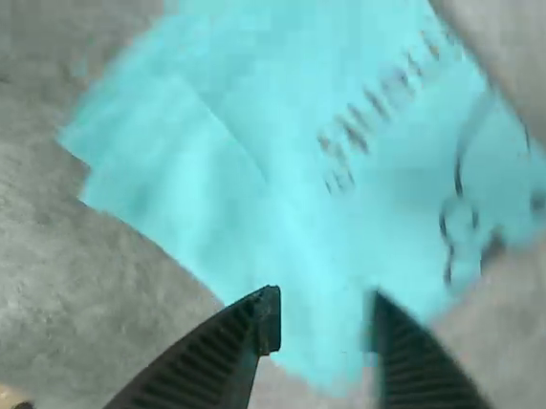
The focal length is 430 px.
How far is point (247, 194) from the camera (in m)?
0.20
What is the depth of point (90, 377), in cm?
23.3
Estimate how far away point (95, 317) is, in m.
0.22
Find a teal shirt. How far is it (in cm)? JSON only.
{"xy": [311, 172], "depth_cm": 19.7}
